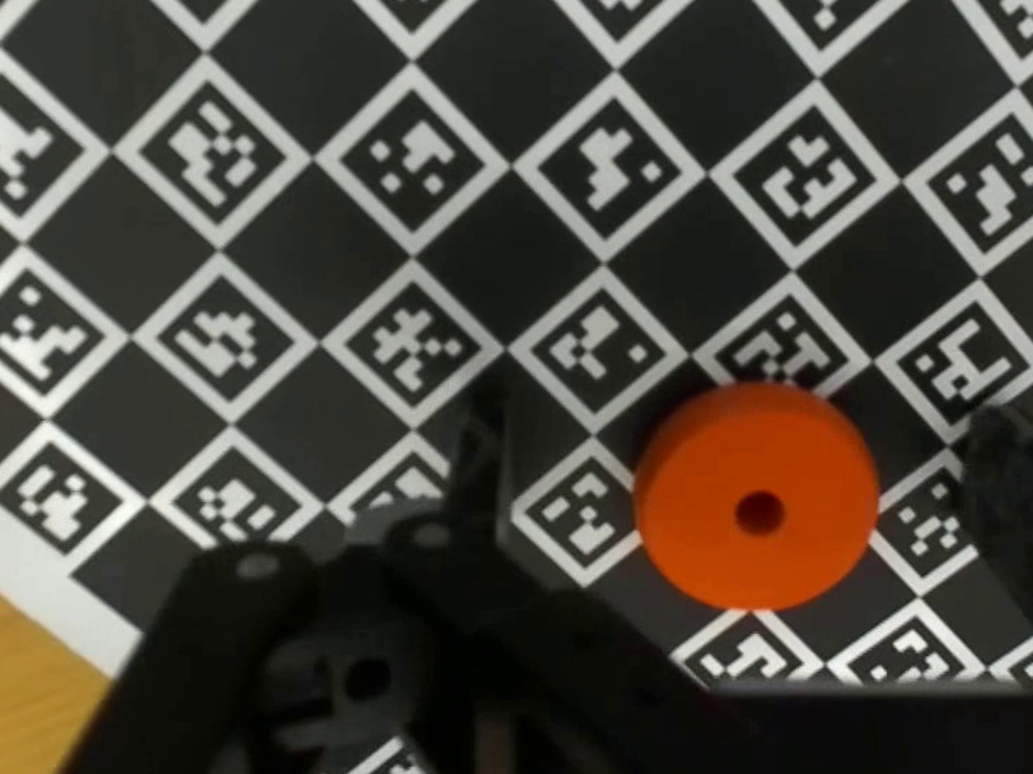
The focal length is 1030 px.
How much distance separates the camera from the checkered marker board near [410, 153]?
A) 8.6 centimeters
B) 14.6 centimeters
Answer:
B
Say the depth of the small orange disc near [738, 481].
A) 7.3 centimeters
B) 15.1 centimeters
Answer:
B
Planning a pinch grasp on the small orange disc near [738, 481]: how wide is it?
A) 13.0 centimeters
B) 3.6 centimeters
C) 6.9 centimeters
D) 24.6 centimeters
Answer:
B
